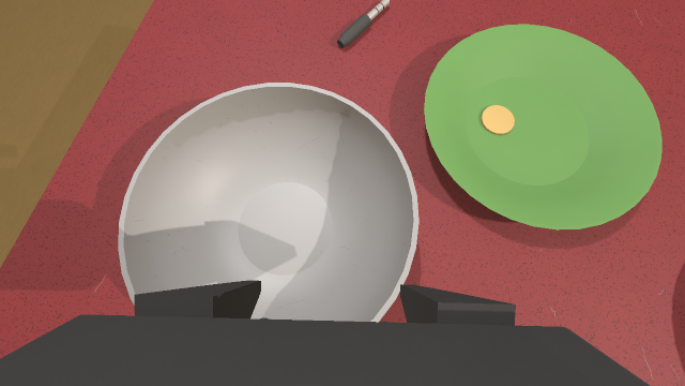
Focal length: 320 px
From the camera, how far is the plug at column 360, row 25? 27.2 cm.
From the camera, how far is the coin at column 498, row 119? 24.8 cm.
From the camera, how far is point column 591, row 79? 25.0 cm.
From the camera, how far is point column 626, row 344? 20.4 cm.
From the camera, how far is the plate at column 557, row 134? 24.6 cm.
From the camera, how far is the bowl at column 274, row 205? 23.1 cm.
